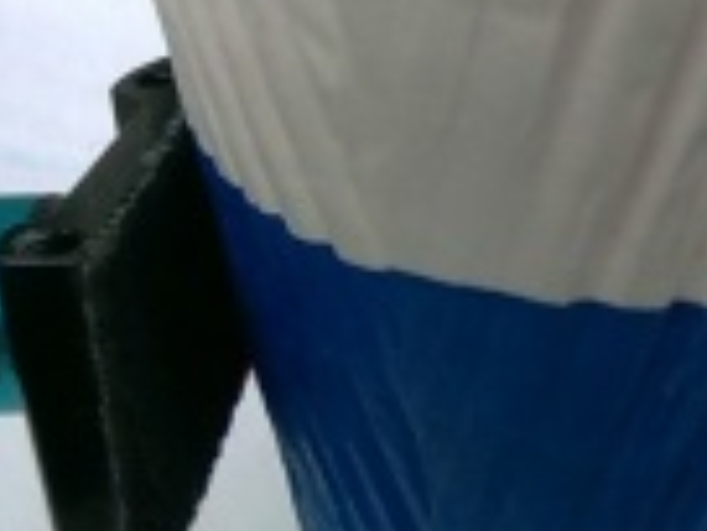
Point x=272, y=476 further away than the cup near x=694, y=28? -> Yes
